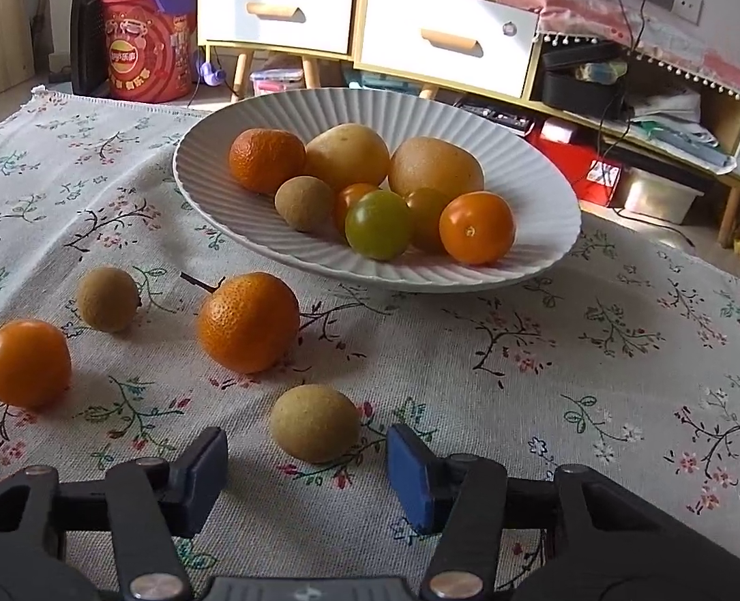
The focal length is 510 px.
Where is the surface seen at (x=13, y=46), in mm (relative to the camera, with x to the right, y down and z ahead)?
(-1220, -929, 1300)

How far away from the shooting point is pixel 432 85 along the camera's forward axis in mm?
1059

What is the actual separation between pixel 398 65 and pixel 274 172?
92.2 centimetres

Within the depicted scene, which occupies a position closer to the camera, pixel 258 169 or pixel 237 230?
pixel 237 230

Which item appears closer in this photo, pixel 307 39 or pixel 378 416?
pixel 378 416

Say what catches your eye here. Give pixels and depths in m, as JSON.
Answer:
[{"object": "orange fruit", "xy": [23, 361], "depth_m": 0.141}, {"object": "brown oval fruit", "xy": [315, 423], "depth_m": 0.147}, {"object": "round brown fruit", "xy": [106, 299], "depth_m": 0.178}, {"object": "stemmed mandarin", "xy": [248, 321], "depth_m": 0.165}, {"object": "white ribbed bowl", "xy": [548, 184], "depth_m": 0.267}]

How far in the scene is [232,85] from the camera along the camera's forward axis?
46.09 inches

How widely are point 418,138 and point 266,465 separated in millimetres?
179

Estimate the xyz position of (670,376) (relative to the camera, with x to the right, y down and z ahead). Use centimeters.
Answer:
(15.0, 3.5, 21.7)

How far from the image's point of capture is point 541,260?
203mm

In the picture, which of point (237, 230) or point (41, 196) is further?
point (41, 196)

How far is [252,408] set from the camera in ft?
0.562

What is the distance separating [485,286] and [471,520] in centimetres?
11.8

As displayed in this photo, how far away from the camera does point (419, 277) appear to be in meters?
0.192

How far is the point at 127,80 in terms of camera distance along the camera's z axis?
3.846 ft

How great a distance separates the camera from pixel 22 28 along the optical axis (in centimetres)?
130.8

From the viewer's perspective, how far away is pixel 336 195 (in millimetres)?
233

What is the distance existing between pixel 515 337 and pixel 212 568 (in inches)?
5.94
